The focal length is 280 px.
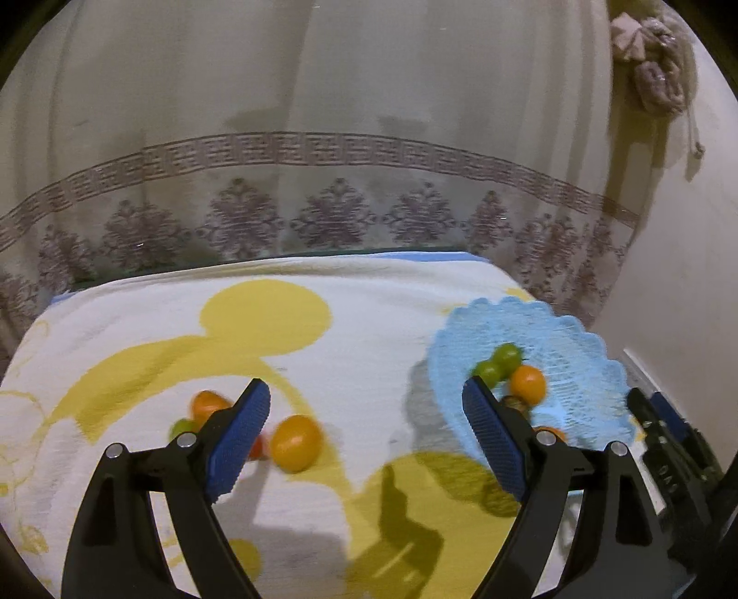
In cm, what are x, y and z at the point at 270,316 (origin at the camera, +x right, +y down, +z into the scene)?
(-10.6, 1.4, 30.5)

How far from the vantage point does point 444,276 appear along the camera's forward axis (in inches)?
15.29

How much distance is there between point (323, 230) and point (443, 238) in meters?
0.23

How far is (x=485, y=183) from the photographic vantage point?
1.534 feet

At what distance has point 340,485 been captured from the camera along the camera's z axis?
17.3 centimetres

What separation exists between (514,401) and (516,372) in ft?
0.10

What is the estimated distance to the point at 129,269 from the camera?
357 millimetres

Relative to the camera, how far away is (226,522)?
0.437 feet

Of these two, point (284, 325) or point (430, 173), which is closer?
point (284, 325)

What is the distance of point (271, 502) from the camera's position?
154mm

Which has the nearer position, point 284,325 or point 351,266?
point 284,325

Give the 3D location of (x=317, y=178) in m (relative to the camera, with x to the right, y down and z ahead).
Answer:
(-0.071, -0.184, 0.383)

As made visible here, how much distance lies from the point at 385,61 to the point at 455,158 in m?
0.20

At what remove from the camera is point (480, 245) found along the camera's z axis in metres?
0.57

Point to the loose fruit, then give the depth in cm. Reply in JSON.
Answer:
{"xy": [295, 442], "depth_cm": 17.0}

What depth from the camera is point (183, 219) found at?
343 mm

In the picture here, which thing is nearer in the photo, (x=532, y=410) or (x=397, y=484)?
(x=397, y=484)

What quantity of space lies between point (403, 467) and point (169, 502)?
0.595 ft

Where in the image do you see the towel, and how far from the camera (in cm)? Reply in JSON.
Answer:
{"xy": [369, 322], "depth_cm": 31.4}
